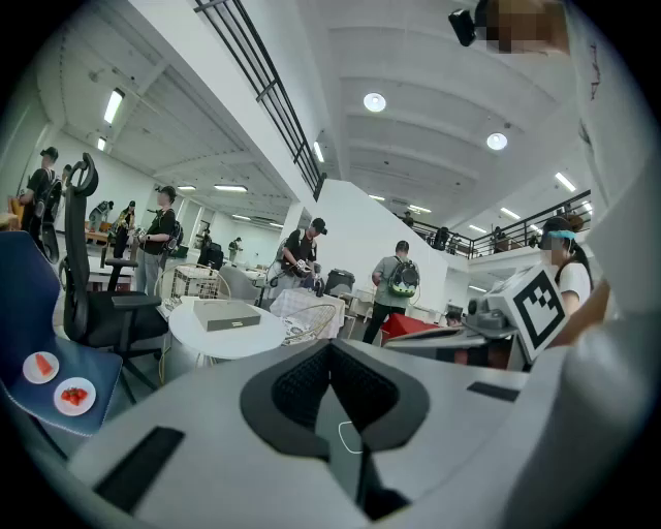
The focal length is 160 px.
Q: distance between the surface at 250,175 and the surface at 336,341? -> roughly 411 cm
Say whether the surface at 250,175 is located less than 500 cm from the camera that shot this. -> Yes.
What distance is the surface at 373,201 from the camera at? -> 410 cm.
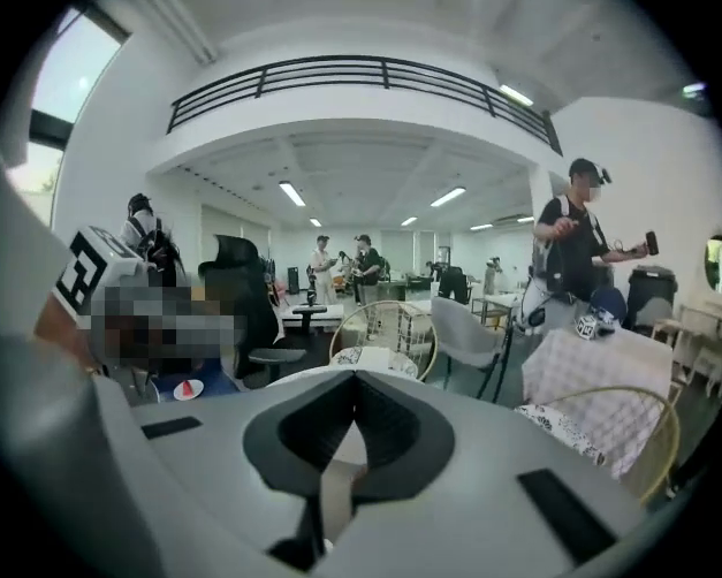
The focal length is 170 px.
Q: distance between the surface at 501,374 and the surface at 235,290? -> roughly 165 cm
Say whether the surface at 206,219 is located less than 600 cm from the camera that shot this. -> Yes.
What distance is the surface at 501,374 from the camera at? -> 87 cm.
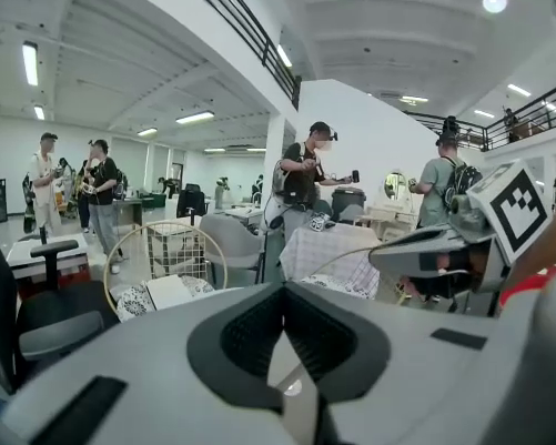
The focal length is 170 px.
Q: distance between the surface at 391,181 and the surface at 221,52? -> roughly 352 cm
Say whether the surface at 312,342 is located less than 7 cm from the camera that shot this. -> No.
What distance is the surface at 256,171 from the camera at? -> 544 cm.
